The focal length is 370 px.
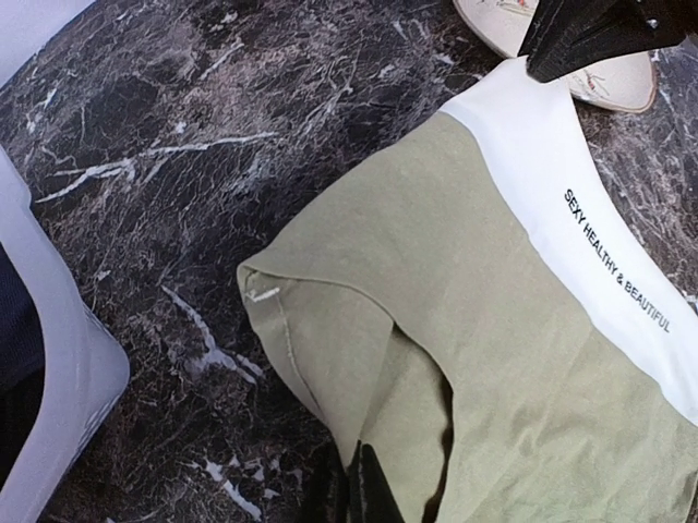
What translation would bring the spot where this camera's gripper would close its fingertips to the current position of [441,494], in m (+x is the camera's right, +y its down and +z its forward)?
(0.042, 0.048, 0.047)

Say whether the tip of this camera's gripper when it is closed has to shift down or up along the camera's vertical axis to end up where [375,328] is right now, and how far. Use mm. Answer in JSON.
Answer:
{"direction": "up", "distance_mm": 28}

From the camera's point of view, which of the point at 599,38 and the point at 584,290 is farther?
the point at 584,290

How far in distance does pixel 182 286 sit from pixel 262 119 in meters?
0.11

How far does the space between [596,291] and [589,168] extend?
7.3 cm

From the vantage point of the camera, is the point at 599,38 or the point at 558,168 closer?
the point at 599,38

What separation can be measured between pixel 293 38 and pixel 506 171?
0.17 m

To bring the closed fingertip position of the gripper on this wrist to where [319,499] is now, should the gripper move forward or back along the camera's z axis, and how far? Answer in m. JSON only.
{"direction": "back", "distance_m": 0.027}

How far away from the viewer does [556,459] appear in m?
0.15

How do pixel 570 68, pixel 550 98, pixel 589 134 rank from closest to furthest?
1. pixel 570 68
2. pixel 550 98
3. pixel 589 134

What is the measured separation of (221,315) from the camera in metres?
0.18

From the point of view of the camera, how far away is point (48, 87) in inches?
8.64

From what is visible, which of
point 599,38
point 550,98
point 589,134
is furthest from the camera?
point 589,134

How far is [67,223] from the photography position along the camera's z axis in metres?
0.19

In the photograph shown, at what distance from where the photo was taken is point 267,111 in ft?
0.69

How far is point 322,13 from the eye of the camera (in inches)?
9.38

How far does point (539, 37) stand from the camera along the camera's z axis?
0.12m

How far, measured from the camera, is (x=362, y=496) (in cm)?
6.8

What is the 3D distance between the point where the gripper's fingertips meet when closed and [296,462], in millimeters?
83

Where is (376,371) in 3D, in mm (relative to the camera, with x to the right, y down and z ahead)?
(15, 42, 142)

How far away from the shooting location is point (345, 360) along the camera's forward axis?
0.14 metres

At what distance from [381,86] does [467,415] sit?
195mm

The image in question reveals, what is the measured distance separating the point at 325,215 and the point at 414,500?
12.8 cm

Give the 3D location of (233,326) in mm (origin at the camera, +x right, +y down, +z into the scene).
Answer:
(-52, 31, 177)

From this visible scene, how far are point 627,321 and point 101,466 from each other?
0.31 metres

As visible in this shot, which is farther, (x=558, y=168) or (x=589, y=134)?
(x=589, y=134)

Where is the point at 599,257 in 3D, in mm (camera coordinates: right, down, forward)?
(156, -3, 188)
